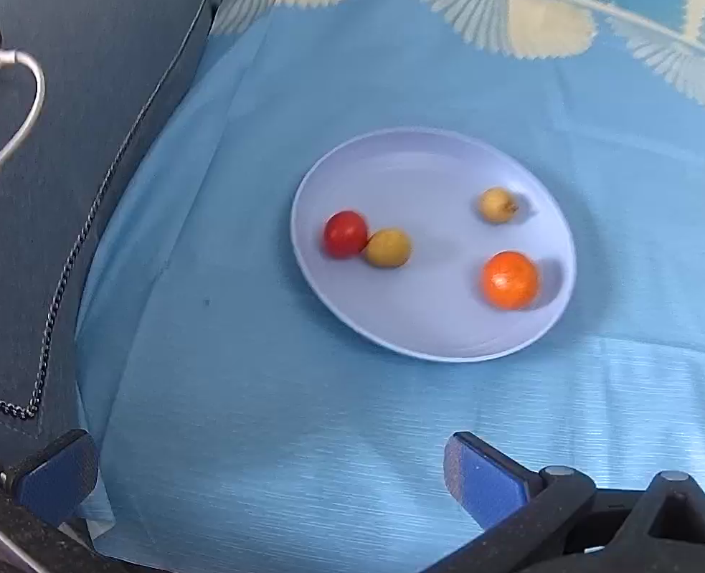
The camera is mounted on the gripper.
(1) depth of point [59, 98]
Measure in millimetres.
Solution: 273 mm
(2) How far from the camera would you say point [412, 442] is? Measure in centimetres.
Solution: 29.2 cm
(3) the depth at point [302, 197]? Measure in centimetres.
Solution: 35.1 cm
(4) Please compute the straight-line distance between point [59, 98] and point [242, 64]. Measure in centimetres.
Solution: 21.3 cm
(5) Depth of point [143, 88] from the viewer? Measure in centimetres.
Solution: 37.8 cm
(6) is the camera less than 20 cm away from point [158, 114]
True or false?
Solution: false
